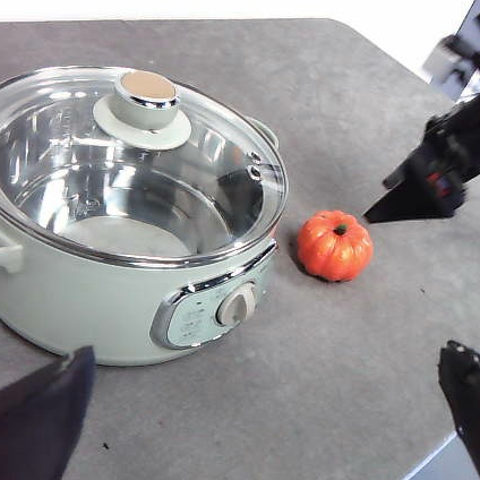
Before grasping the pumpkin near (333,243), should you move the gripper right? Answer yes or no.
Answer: yes
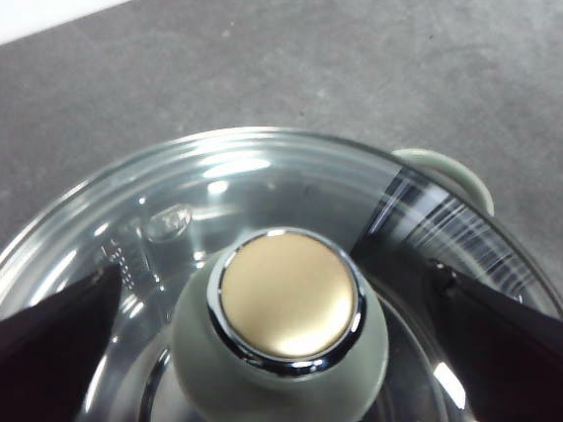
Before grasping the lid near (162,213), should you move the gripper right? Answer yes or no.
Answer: no
